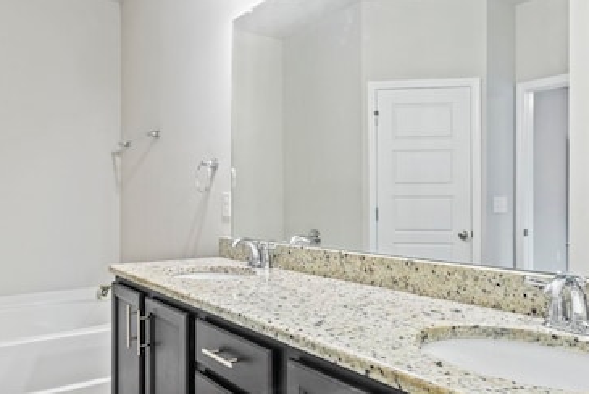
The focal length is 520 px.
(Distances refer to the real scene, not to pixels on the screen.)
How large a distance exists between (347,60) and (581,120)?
2.84ft

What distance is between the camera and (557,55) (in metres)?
1.22

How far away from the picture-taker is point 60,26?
3.74 m

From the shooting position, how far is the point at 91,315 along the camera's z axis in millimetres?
3518

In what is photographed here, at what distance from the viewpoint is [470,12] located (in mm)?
1418

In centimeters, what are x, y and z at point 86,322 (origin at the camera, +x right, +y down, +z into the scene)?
(-140, 85, 350)

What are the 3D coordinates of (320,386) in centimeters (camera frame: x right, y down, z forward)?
(5, 35, 95)

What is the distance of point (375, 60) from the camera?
5.57 feet

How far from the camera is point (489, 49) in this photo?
1372 mm

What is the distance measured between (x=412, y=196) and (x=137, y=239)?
250 centimetres

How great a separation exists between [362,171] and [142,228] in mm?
2187

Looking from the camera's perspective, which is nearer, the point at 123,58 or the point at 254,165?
the point at 254,165

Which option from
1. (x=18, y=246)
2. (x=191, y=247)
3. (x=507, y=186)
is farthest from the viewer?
(x=18, y=246)

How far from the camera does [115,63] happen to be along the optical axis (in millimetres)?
3964

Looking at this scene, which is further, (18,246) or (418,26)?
(18,246)

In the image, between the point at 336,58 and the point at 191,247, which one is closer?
the point at 336,58

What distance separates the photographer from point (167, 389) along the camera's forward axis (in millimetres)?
1594

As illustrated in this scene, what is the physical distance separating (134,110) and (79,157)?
0.55 m

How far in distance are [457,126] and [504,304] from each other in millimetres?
497

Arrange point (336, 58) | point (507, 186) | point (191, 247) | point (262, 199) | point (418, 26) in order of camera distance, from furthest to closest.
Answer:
point (191, 247), point (262, 199), point (336, 58), point (418, 26), point (507, 186)

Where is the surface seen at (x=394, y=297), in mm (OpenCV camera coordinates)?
(273, 276, 1399)

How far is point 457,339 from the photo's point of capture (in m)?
1.06

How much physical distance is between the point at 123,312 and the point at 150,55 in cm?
201
